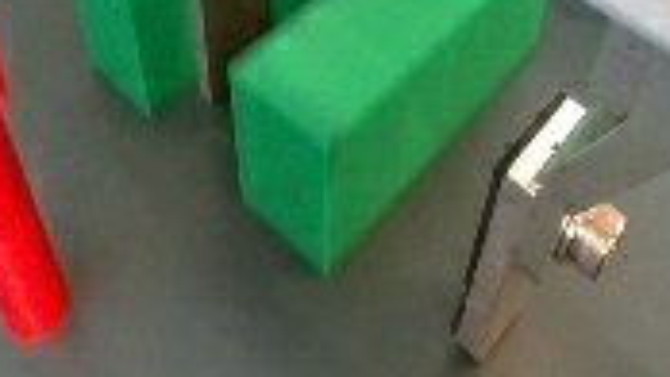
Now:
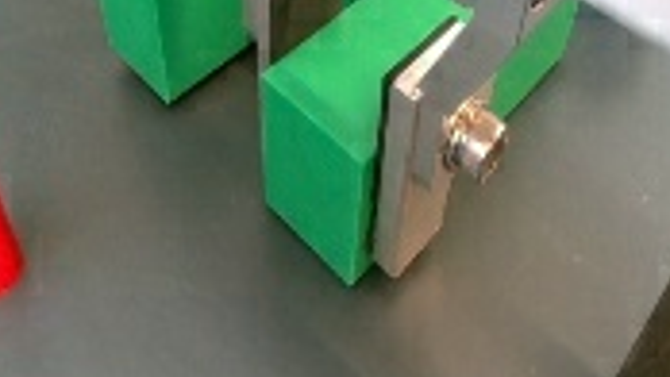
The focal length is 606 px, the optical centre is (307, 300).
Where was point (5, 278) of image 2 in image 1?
[52, 317]
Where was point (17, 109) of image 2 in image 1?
[50, 138]
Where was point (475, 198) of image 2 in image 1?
hidden
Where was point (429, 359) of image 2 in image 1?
out of view
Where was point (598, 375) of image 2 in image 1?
out of view
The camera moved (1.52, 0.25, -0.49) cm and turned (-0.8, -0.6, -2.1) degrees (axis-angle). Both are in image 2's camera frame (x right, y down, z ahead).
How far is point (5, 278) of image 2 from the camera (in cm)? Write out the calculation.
Match in image 1: (52, 317)
Lens distortion: small
With the camera's turn undone = (52, 317) rotated by (0.8, 0.6, 2.1) degrees = (59, 299)
Disparity in x = 59 - 5 = 54 px
Pixels from centre = 59 - 307 = -248 px
Depth = (focal length * move right - pixels from centre * move ahead) / disparity = (606 * 1.52 - (-248) * (-0.49)) / 54 = (921.12 - 121.52) / 54 = 799.6 / 54 = 14.8 cm
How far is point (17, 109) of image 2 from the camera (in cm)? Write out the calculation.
Match in image 1: (50, 138)
Lens distortion: small, but non-square pixels can throw off triangulation
Depth ≈ 17.6 cm
